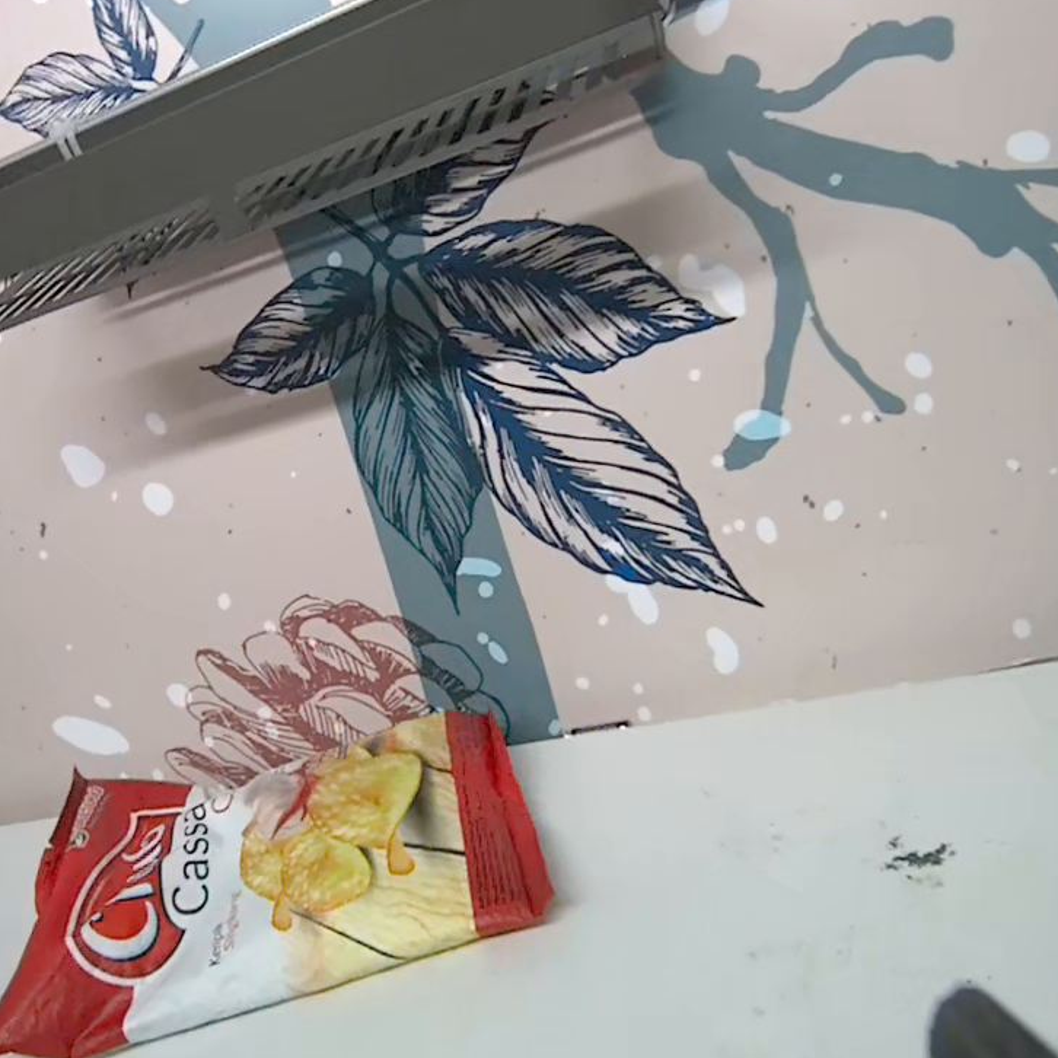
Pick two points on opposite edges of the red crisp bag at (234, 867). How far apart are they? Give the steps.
Real span ≈ 11.7 cm
Opposite edges: (211, 785), (274, 1002)
Span in pixels = √((274 - 211)² + (1002 - 785)²) = 226 px
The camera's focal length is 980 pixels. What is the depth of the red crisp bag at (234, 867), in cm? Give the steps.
Depth = focal length · real span / span in pixels = 980 · 11.7 / 226 = 50.7 cm
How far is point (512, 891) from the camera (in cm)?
46.6
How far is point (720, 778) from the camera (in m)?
0.52
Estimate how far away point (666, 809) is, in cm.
51.8
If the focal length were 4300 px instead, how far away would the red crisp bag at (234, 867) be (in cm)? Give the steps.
Depth = focal length · real span / span in pixels = 4300 · 11.7 / 226 = 222.6 cm
